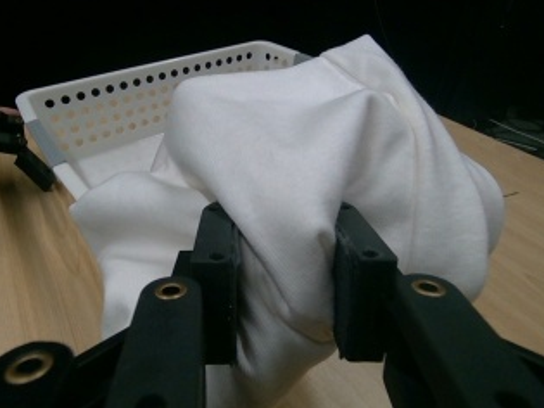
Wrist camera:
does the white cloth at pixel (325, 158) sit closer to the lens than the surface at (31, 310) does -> Yes
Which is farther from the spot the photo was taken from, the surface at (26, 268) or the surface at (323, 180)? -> The surface at (26, 268)
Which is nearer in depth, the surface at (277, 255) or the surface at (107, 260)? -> The surface at (277, 255)
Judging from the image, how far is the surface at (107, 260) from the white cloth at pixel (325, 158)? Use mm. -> 97mm
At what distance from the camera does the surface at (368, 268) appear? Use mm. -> 73mm
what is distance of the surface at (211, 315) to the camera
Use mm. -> 74mm
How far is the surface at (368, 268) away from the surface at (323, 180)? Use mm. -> 25mm
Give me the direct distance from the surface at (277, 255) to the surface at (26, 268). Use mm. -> 276mm
